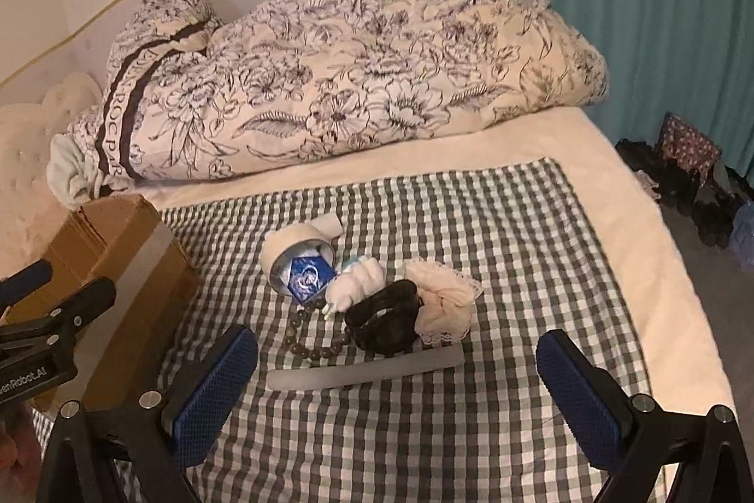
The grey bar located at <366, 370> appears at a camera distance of 0.294 m.
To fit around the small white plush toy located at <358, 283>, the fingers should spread 0.036 m.
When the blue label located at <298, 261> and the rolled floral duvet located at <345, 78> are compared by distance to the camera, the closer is the blue label.
